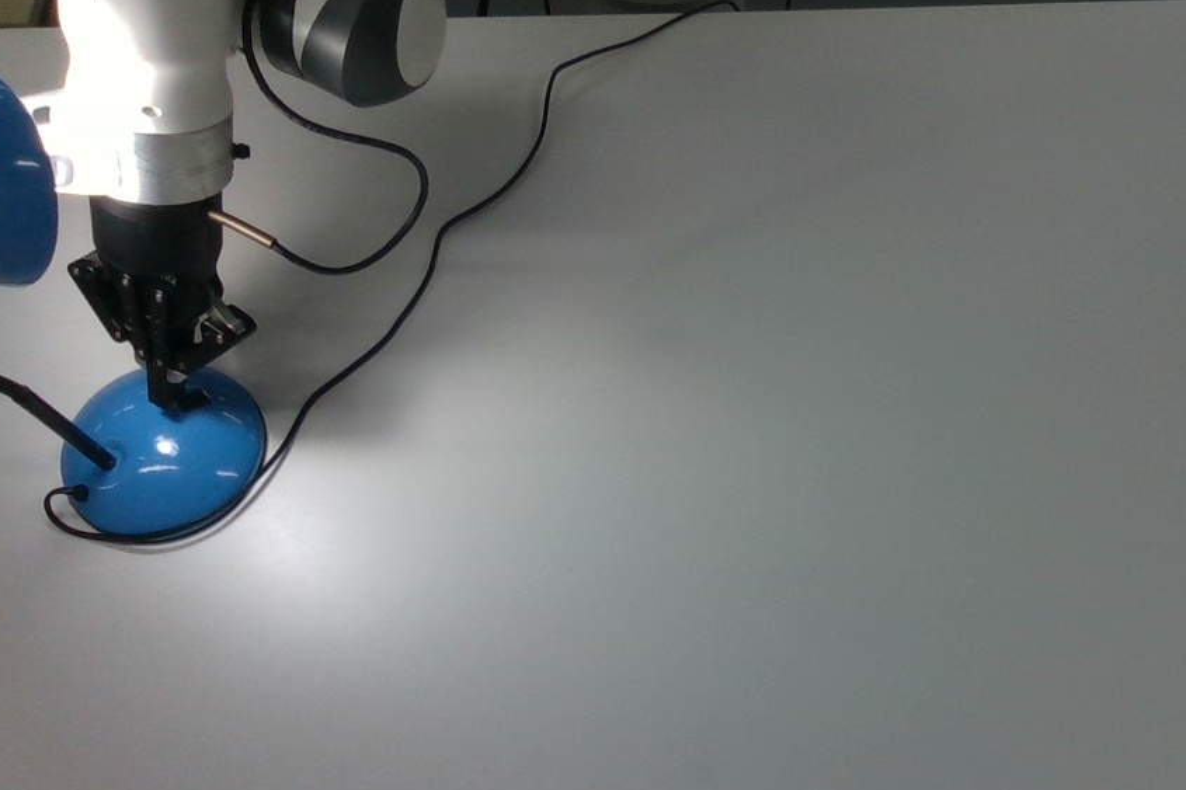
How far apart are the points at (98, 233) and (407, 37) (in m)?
0.22
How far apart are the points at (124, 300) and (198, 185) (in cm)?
12.2
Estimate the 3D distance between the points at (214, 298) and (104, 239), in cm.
7.2
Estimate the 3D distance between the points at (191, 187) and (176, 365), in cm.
15.8
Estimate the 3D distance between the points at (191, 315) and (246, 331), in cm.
3.4
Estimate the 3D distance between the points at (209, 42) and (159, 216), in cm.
11.6
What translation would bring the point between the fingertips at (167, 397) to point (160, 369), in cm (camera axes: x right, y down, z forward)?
1.0, -1.7, -3.2
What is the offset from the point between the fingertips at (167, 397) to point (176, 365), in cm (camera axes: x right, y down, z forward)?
2.2, -2.0, -3.4
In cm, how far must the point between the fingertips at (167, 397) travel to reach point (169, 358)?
5.3
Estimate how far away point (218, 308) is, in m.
0.80
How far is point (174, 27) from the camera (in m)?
0.66
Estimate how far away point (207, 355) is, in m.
0.81
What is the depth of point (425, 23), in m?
0.74
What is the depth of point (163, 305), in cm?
78.8
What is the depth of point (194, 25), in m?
0.67
